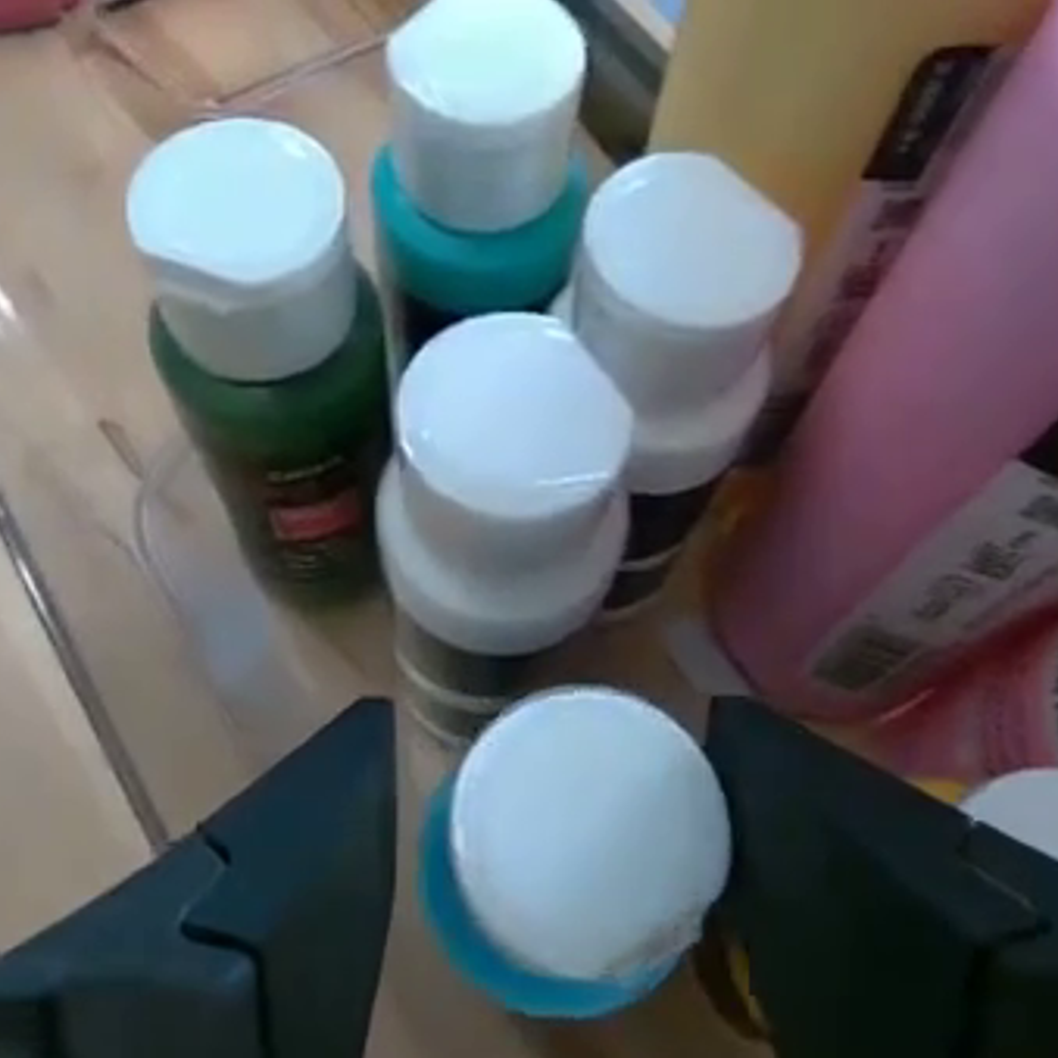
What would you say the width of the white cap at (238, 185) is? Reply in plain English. Edge to edge, the white cap at (238, 185) spans 0.9 inches.
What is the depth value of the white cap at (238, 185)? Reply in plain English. Along the camera's viewing axis, the white cap at (238, 185) is 4.9 inches out.
